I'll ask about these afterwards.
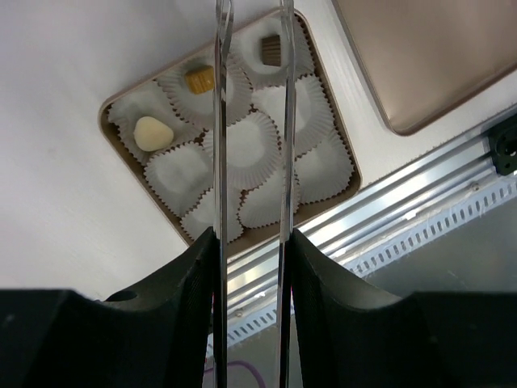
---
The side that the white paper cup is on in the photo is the left.
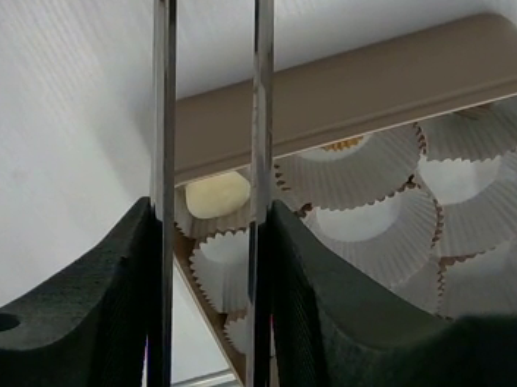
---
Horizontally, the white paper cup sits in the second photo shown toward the right.
